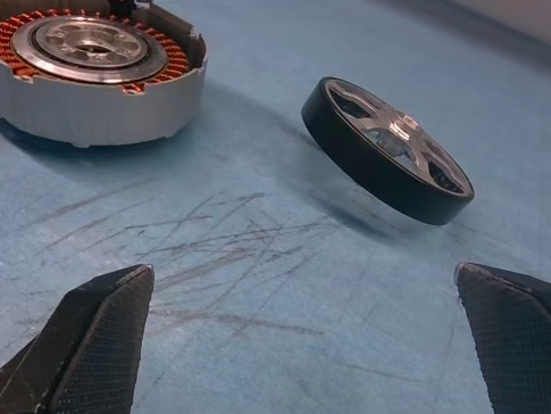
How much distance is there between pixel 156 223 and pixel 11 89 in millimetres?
69

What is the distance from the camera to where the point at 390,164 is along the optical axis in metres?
0.173

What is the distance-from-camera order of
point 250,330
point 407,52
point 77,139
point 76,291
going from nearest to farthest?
point 76,291
point 250,330
point 77,139
point 407,52

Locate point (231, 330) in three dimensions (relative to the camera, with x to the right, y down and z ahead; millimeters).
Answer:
(-14, 39, 140)

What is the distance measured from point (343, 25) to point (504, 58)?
18.1 cm

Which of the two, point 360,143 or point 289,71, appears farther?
point 289,71

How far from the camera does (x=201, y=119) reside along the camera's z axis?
0.223m

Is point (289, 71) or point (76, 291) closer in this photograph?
point (76, 291)

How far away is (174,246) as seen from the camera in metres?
0.158

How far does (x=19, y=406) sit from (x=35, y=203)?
0.372 feet

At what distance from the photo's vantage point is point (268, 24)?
339 millimetres

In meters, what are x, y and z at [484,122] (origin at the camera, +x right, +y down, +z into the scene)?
(0.149, -0.060, 0.329)

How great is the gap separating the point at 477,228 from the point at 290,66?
154mm

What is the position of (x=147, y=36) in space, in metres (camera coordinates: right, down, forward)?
(-0.058, -0.077, 0.205)

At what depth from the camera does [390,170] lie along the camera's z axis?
0.570 feet

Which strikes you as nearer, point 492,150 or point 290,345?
point 290,345

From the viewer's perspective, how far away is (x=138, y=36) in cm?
20.2

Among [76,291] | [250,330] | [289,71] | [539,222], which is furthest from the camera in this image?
[289,71]

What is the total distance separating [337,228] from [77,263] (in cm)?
10.5

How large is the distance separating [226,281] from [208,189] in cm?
4.8

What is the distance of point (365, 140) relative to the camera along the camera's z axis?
0.175m

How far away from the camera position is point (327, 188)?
21.3 cm

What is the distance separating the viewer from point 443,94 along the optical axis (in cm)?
34.2
